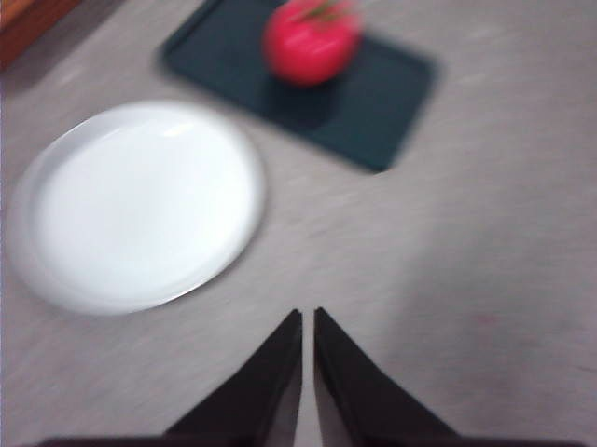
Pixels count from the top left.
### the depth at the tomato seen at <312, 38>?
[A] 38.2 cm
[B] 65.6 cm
A

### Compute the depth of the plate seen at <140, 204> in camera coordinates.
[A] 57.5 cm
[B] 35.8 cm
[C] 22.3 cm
B

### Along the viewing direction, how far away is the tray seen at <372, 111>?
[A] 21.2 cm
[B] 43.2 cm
B

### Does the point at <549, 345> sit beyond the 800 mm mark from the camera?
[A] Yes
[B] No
B

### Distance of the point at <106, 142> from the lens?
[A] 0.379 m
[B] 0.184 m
A

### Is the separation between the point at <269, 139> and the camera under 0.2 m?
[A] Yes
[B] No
B

